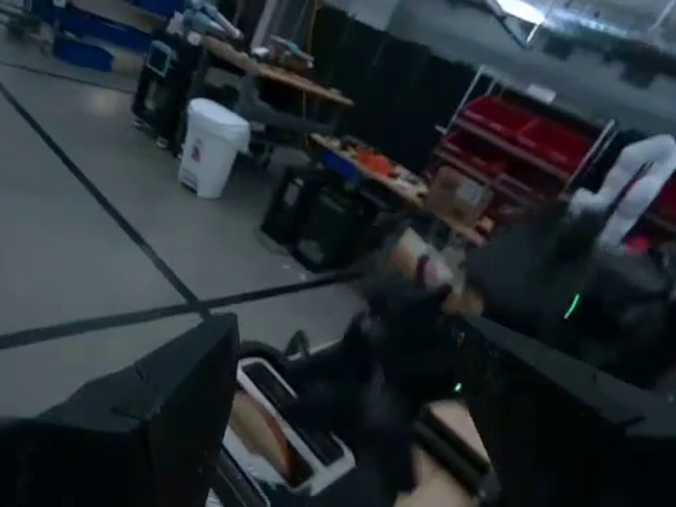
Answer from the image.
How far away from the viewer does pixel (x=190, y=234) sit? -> 9 ft
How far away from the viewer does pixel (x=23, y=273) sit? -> 6 ft
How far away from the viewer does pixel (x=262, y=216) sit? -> 12 ft
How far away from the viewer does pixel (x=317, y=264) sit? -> 10 ft
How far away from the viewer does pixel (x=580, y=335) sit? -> 1 ft
